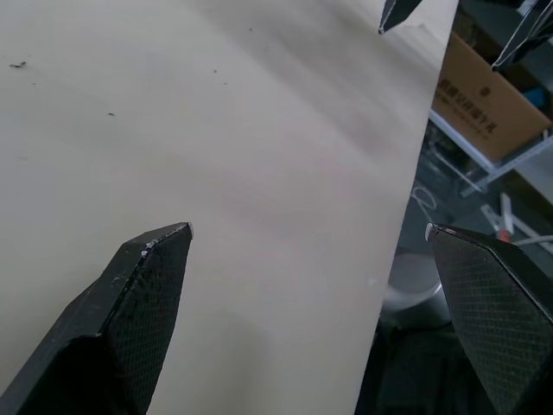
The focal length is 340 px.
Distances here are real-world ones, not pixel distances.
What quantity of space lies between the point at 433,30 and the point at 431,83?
12.0 cm

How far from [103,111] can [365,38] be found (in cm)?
23.4

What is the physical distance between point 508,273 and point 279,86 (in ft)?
0.52

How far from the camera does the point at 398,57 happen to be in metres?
0.29

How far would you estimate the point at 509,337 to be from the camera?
2.54 inches

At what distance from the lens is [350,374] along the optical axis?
12.3 centimetres

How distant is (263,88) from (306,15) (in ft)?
0.34

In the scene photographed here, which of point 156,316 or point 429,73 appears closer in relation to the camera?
point 156,316

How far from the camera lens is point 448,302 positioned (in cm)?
8.9

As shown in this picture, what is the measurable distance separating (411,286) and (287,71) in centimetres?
25.5

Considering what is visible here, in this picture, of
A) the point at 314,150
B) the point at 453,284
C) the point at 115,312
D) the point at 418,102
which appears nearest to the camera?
the point at 115,312

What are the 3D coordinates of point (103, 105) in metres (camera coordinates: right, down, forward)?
(-0.066, -0.038, 0.127)

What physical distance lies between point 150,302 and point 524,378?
7.1 centimetres

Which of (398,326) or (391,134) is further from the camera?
(398,326)

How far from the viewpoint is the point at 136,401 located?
61 millimetres

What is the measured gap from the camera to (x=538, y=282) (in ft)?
0.20

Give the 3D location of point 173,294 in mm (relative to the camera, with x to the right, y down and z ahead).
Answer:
(-23, 20, 76)

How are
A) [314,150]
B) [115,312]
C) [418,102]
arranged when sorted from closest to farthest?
[115,312] → [314,150] → [418,102]

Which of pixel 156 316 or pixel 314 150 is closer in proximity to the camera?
pixel 156 316

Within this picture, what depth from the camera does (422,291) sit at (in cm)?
34.2

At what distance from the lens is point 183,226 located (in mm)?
91

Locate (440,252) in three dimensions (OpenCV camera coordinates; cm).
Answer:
(4.3, 1.2, 9.0)

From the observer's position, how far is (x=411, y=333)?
33.9cm
